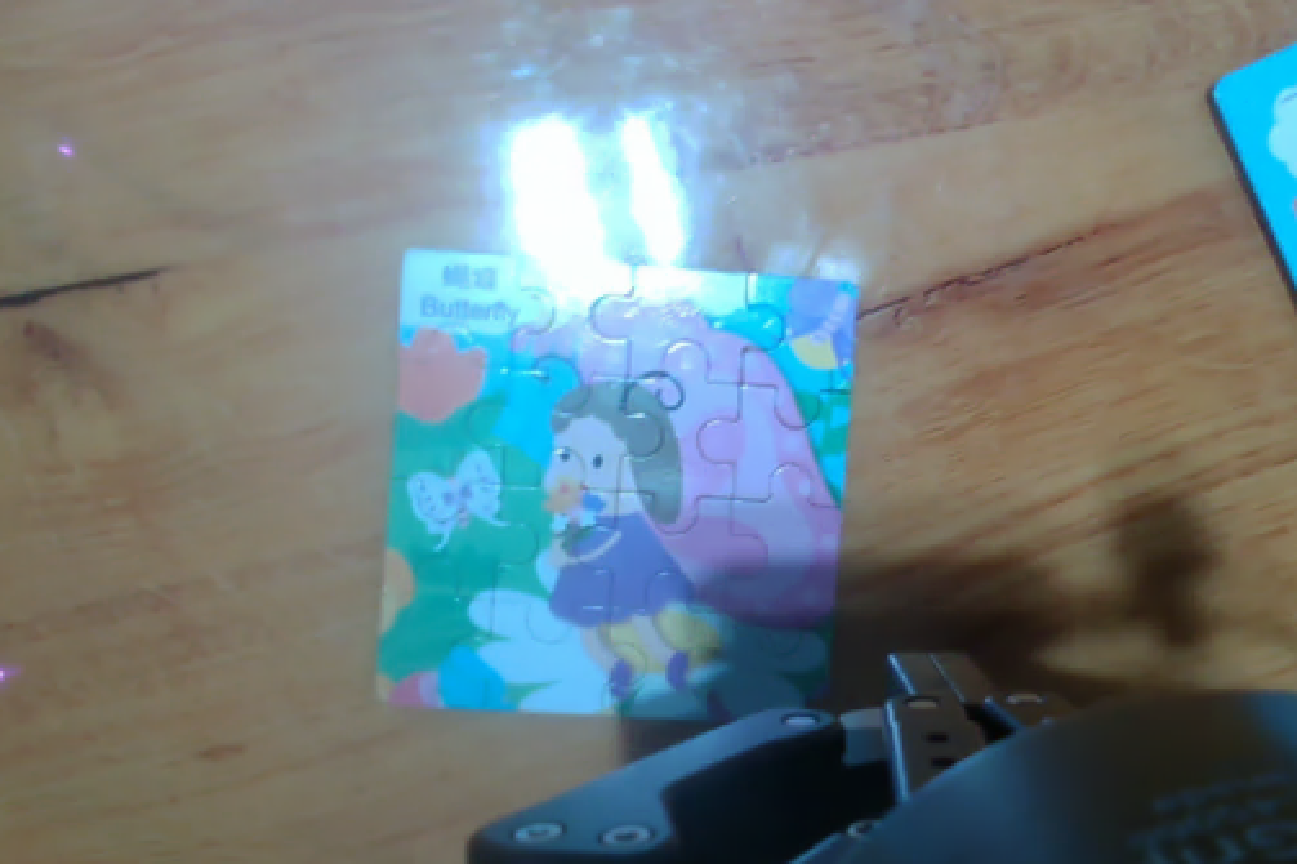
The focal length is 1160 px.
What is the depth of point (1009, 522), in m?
0.32
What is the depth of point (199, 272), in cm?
30.8
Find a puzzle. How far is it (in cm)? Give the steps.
Position in the image: (622, 393)
Endpoints: (392, 477), (838, 504)
Apparent size = √((838 - 392)² + (504 - 477)²) = 447 px
Physical size ≈ 11.9 cm
Depth = focal length × physical size / apparent size = 1160 × 11.9 / 447 = 30.9 cm
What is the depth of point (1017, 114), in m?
0.32
